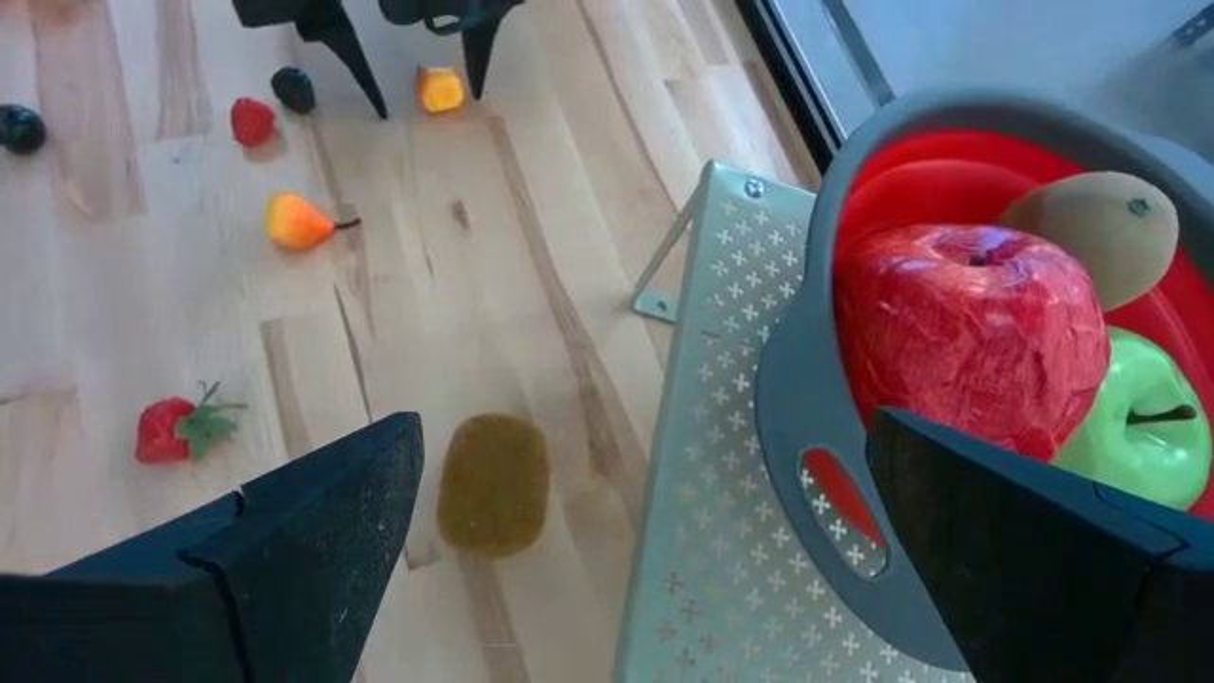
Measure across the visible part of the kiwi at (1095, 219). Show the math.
Actual size ≈ 4.5 cm
Endpoints: (1053, 184), (1162, 275)
Size in the image = √((1162 - 1053)² + (275 - 184)²) = 142 px
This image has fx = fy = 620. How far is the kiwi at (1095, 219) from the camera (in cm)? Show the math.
Depth = focal length × actual size / size in the image = 620 × 4.5 / 142 = 19.6 cm
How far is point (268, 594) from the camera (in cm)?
6.5
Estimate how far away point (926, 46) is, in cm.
186.7
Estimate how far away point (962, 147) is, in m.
0.235
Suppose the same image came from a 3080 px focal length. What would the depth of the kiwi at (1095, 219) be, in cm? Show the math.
Depth = focal length × actual size / size in the image = 3080 × 4.5 / 142 = 97.6 cm
